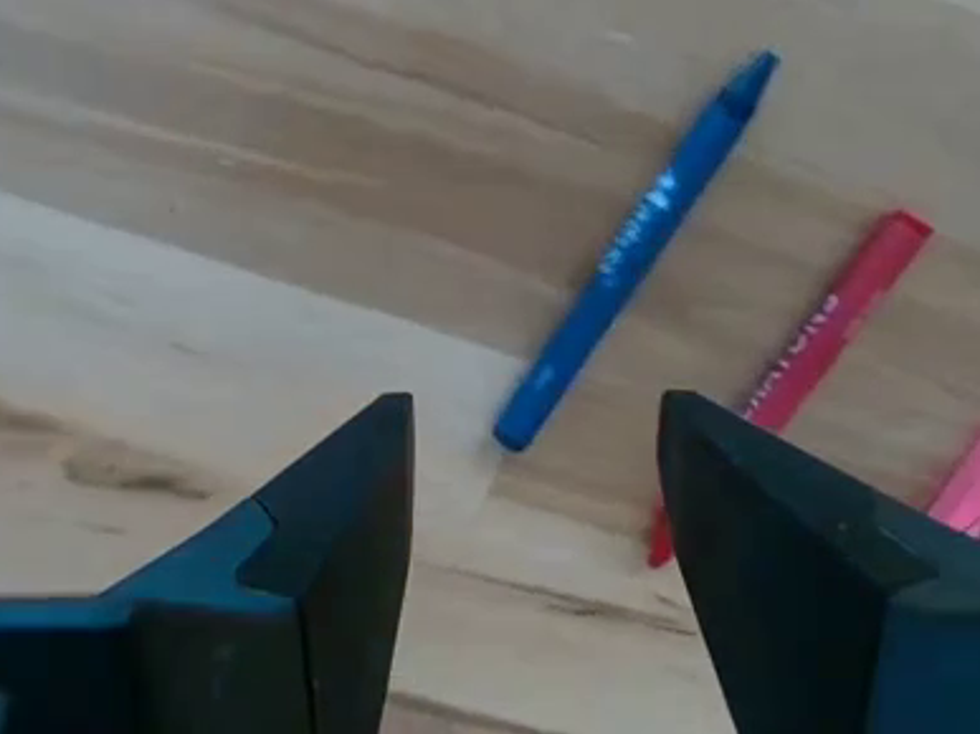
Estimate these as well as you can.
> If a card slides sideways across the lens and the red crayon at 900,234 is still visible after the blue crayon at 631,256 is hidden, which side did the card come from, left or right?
Left.
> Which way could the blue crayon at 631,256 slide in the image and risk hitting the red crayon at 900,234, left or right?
Right.
